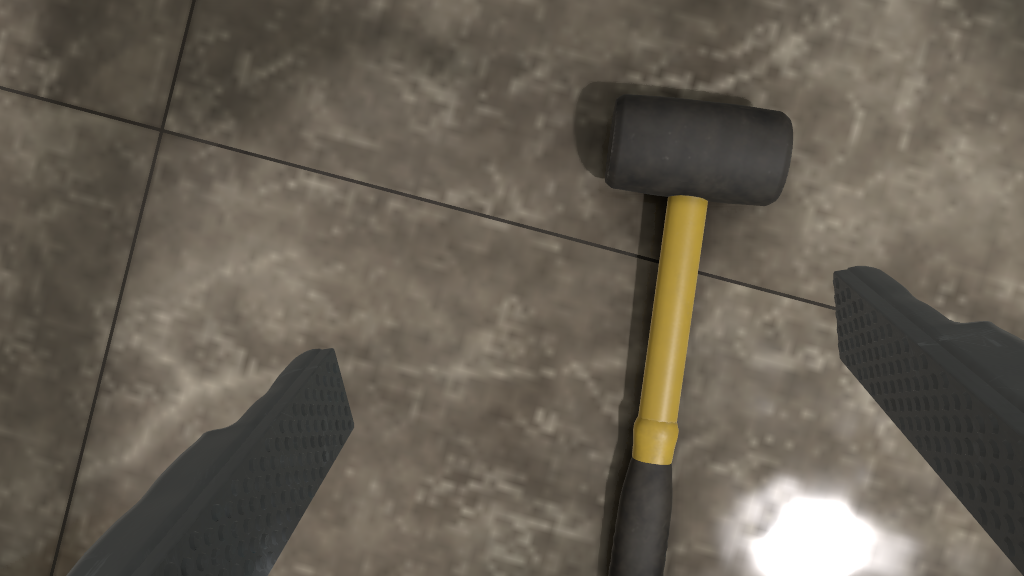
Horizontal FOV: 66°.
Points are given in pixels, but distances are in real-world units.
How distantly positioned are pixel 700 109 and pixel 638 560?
270 mm

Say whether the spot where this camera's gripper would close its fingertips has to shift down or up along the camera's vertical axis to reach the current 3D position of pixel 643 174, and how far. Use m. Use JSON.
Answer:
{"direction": "up", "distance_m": 0.082}

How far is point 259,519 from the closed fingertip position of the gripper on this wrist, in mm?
90

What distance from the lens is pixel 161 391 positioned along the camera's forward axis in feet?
1.691

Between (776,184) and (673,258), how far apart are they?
7.1 centimetres

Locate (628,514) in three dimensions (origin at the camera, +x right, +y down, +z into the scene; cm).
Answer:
(7.1, 13.8, 48.0)

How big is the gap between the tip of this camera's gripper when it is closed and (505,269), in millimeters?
300

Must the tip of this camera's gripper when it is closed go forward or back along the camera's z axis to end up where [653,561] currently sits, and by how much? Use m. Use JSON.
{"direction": "forward", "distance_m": 0.273}

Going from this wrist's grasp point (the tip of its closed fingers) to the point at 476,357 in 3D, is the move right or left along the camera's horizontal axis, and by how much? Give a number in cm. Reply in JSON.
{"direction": "left", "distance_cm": 4.1}

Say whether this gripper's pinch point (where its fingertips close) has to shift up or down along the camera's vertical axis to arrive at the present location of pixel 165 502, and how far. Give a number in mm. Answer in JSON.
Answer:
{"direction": "down", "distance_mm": 21}

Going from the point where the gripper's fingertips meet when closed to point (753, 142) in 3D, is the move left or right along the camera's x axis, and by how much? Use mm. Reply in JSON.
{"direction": "right", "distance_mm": 116}

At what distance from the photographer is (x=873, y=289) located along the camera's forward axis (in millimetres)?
177

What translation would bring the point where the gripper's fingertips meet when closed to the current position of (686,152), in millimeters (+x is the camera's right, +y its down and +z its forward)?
(80, -93, 236)

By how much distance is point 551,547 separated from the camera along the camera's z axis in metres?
0.508

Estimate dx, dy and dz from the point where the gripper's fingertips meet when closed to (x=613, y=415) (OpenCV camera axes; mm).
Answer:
(47, 64, 298)

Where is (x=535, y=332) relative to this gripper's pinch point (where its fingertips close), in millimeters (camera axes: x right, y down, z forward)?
(-3, 12, 298)

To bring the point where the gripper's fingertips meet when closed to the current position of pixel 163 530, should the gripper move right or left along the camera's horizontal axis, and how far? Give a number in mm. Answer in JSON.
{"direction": "left", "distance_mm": 76}

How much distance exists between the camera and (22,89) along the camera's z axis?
514 millimetres

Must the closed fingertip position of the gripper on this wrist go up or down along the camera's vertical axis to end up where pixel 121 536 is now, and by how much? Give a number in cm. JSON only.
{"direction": "down", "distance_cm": 2.5}
